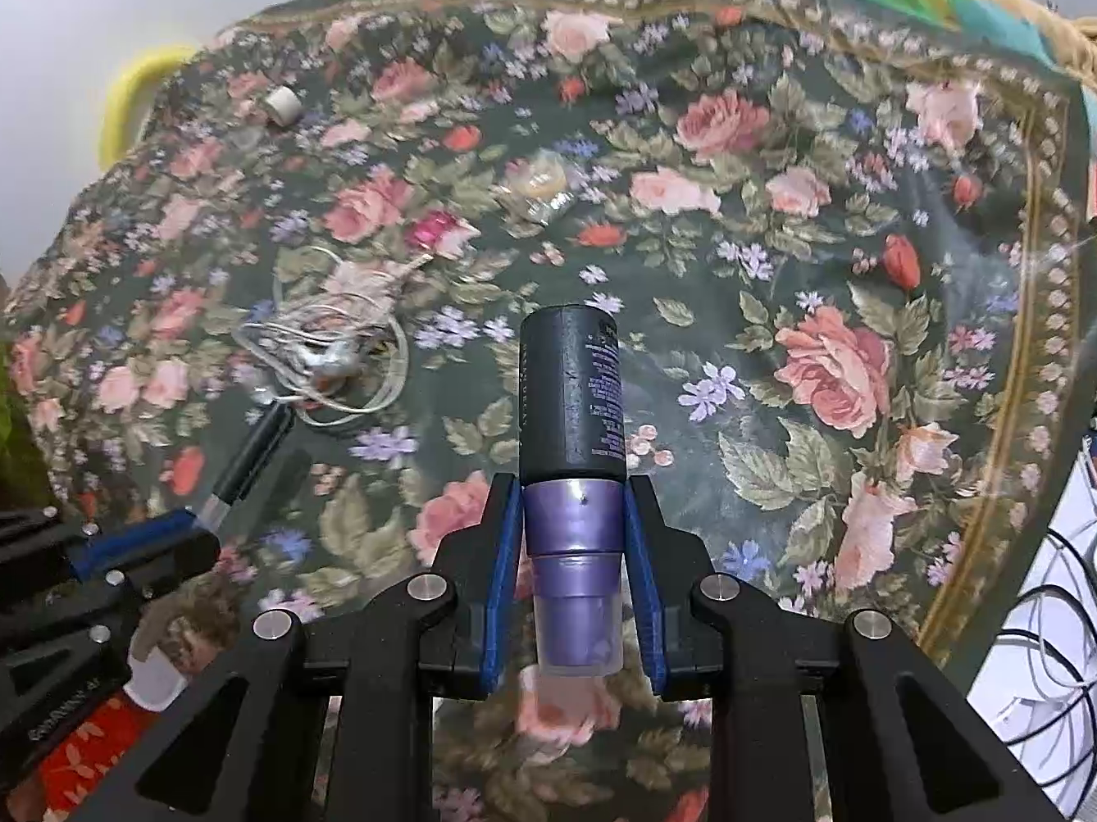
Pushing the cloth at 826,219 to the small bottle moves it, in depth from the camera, closer
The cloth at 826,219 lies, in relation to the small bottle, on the right side of it in the image.
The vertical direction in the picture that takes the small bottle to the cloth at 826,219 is up.
